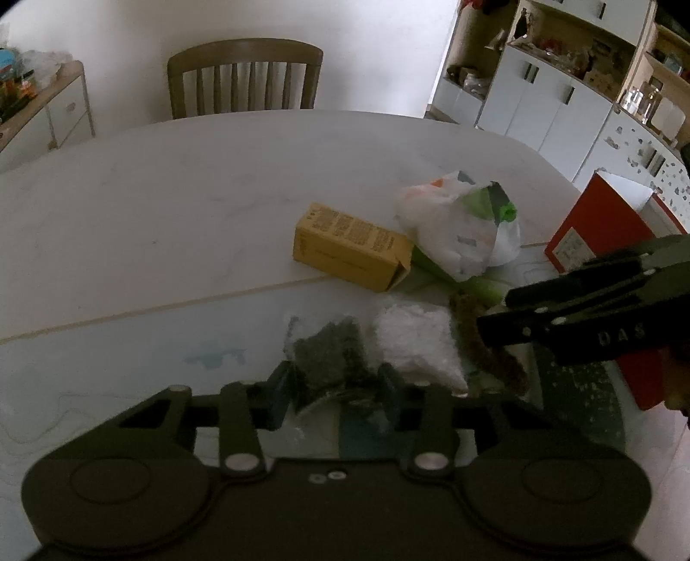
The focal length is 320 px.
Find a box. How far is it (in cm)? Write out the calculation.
Location: (343, 246)
Edges: (296, 228), (409, 270)
Size in pixels = √((409 - 296)² + (270 - 228)²) = 121 px
True size ≈ 8.0 cm
Distance = focal length × true size / size in pixels = 320 × 8.0 / 121 = 21.2 cm
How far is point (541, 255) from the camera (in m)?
0.29
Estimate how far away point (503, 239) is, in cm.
24.3
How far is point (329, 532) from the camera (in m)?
0.04
